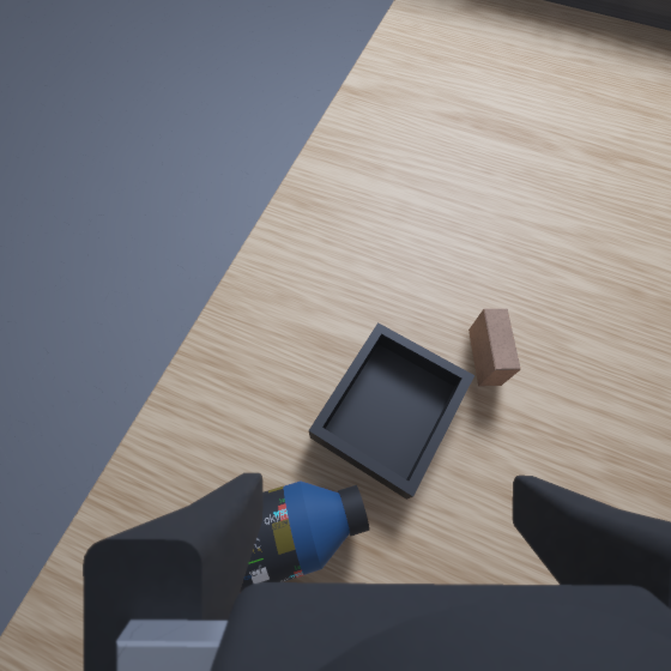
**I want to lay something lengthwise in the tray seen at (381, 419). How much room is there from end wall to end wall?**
approx. 89 mm

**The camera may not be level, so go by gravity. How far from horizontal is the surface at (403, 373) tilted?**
approx. 0°

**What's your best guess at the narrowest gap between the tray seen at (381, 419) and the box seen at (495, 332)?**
approx. 12 mm

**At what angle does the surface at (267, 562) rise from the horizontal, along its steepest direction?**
approx. 30°

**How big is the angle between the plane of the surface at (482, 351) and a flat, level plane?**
approx. 90°

